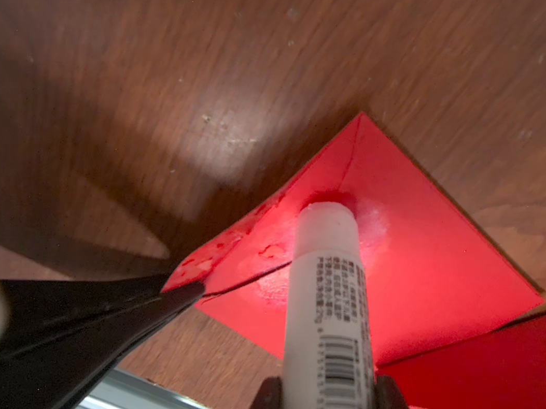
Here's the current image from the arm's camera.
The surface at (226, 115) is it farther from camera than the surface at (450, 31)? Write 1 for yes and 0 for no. 1
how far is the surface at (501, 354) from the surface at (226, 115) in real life I get 5.8 inches.
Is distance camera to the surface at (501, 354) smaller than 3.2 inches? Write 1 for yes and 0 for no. 0
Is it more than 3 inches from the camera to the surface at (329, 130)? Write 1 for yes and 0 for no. 1
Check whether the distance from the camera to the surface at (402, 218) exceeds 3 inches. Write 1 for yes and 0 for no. 1
